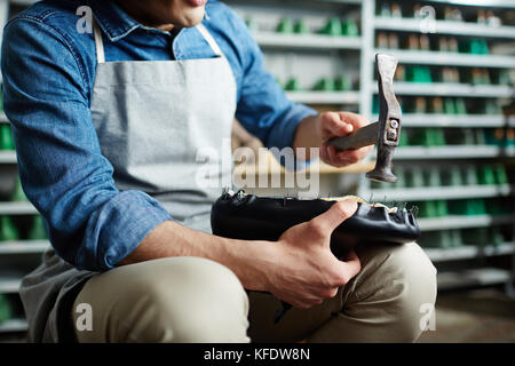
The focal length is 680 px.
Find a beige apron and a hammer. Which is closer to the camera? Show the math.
Beige apron: at (149, 157), depth ≈ 95.0 cm
Hammer: at (380, 127), depth ≈ 80.0 cm
Depths: 80.0 < 95.0
Answer: hammer
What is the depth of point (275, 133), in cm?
116.5
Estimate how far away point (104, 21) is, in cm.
91.9
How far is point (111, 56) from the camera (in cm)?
93.1
